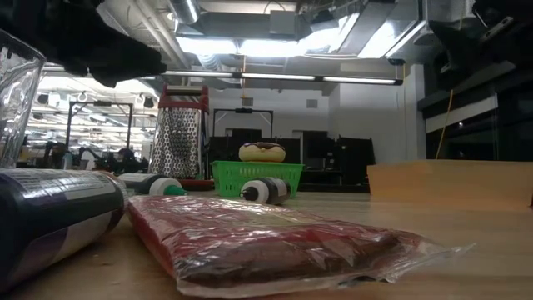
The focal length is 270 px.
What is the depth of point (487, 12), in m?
0.379
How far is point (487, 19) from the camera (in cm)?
37.9
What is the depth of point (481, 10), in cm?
38.5
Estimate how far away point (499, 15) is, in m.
0.366
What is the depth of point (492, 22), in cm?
37.4
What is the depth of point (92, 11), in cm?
26.5
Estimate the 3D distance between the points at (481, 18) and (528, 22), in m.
0.084
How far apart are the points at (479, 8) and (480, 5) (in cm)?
0.4
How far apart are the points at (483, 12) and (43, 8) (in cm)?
51.8
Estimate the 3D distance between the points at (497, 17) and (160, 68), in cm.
45.3
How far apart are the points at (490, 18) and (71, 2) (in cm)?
52.6
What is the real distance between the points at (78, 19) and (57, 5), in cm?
4.5
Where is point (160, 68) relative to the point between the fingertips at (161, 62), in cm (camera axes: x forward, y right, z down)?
1.7, -0.8, 0.2
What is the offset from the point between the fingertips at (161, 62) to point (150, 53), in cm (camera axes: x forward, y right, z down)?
-2.5, -0.3, -0.2
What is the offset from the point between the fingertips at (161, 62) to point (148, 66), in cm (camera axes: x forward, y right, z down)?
1.5, -2.2, -0.1
